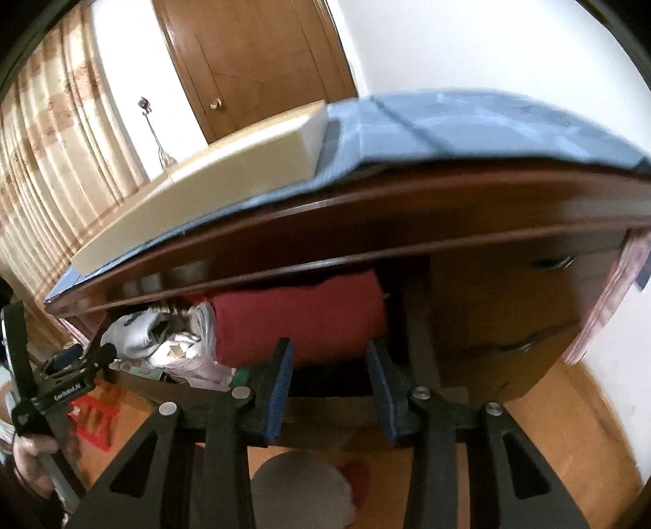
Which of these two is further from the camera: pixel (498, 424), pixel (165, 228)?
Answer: Pixel (165, 228) is more distant.
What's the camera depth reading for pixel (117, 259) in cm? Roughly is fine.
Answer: 16 cm or so.
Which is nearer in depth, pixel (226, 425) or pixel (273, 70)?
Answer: Pixel (226, 425) is closer.
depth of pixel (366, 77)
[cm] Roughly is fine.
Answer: The camera is 111 cm from pixel (366, 77).
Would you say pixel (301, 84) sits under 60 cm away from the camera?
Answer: No.
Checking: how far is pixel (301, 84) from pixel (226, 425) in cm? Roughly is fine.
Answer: It comes to 154 cm.
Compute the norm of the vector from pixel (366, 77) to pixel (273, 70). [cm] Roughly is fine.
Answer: 54 cm
